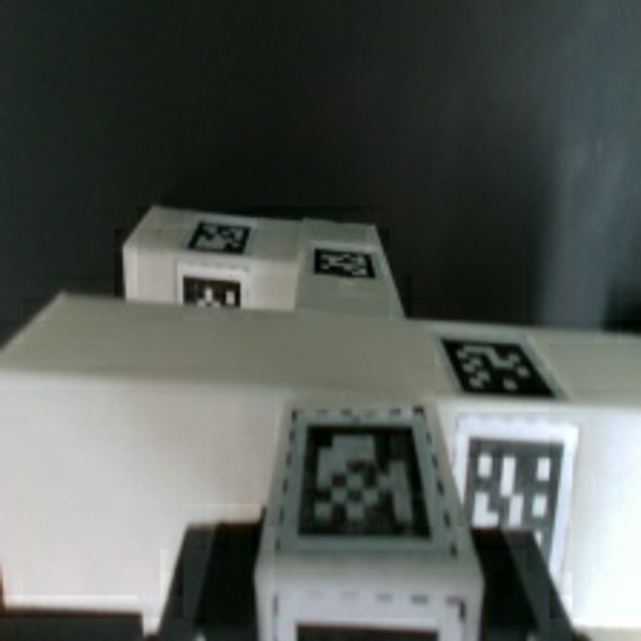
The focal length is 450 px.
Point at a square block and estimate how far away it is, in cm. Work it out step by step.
Location: (387, 553)
Edge pixels: (264, 525), (465, 525)
Apparent size = 465 - 264 = 201 px
Real size: about 2.8 cm
Depth = focal length * real size / apparent size = 450 * 2.8 / 201 = 6.3 cm
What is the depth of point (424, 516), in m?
0.064
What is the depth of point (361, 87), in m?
0.176
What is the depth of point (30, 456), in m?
0.091
